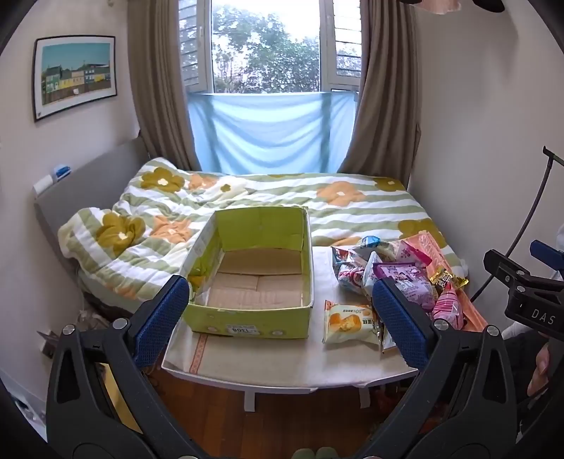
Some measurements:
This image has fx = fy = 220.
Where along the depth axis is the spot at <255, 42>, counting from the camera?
126.1 centimetres or so.
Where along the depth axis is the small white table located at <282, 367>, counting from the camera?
33.2 centimetres or so.
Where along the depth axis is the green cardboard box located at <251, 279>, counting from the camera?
51.7 centimetres or so.
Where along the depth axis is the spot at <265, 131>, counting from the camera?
161.8 centimetres or so.
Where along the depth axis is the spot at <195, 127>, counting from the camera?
158.3 centimetres or so.
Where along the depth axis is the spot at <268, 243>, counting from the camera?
61.0 centimetres or so.
